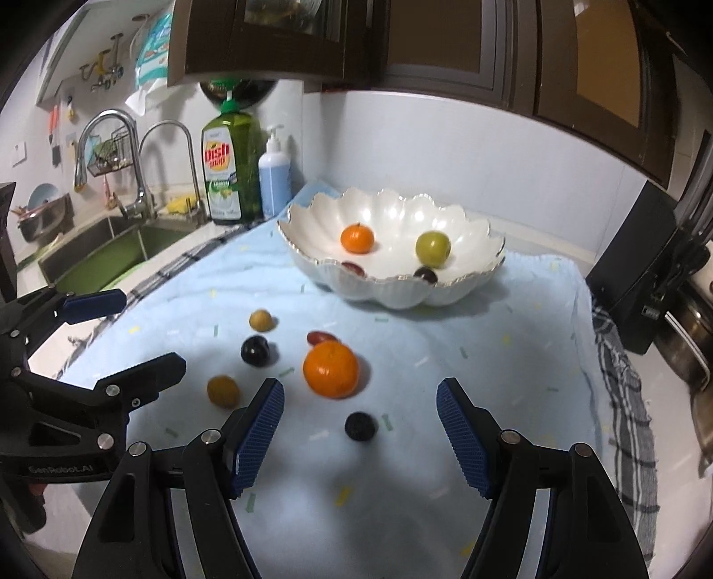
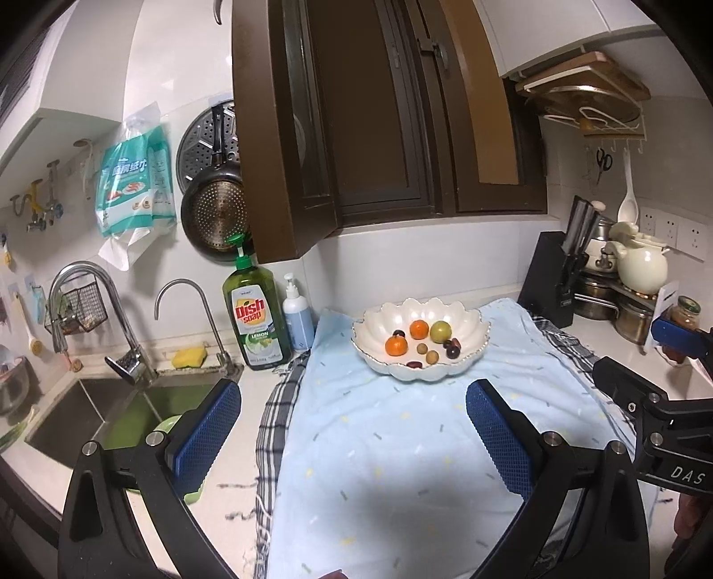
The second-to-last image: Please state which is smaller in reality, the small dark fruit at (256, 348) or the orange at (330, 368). The small dark fruit.
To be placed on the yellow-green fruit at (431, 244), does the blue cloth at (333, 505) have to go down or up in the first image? Up.
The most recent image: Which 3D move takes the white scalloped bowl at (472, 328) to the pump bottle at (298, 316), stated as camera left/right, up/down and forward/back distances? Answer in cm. 37.6cm left, 2.4cm up, 3.6cm forward.
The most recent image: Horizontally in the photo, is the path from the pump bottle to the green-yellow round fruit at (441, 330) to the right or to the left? Right.
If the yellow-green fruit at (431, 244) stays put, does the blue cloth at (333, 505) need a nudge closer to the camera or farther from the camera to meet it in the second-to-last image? Farther.
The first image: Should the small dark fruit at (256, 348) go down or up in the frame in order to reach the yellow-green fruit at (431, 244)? Up.
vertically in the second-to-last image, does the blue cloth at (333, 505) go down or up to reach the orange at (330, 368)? Up.
